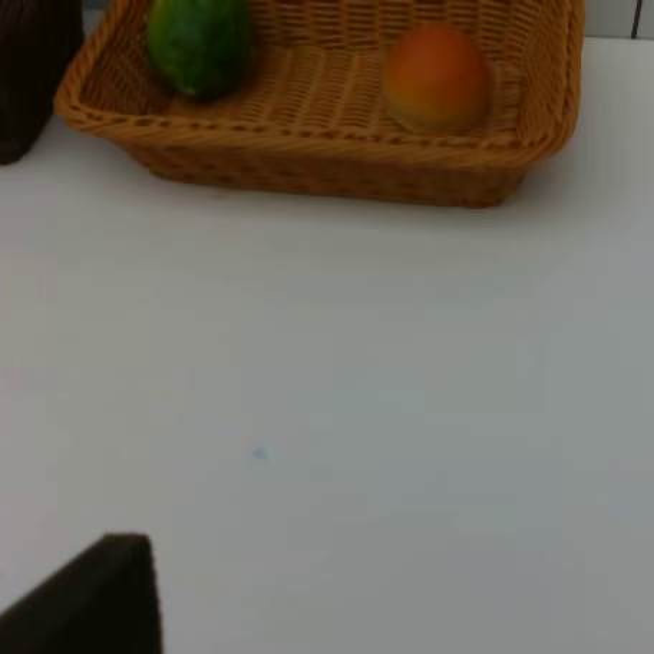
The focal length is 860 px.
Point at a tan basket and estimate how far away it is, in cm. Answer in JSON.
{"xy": [320, 63], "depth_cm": 61.1}
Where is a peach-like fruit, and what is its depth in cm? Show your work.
Position in the image: (435, 78)
Endpoints: (383, 78), (491, 78)
Size in pixels = 491 - 383 = 108 px
Real size ~ 6.8 cm
Depth = focal length * real size / size in pixels = 860 * 6.8 / 108 = 54.1 cm
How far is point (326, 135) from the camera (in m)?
0.467
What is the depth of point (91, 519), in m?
0.405
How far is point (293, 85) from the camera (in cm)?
59.7
